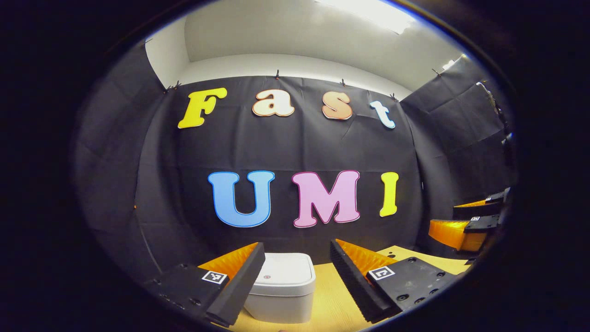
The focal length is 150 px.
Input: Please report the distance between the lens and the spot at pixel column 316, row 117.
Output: 74.5 centimeters
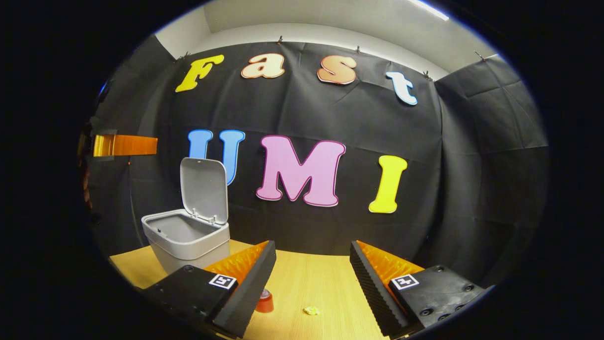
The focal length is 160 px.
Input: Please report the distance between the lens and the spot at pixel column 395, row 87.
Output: 45.9 centimeters
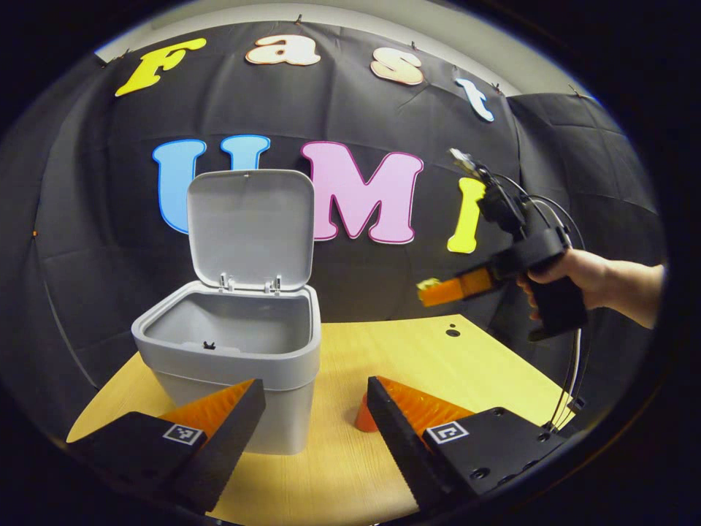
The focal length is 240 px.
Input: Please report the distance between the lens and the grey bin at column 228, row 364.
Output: 16.2 centimeters
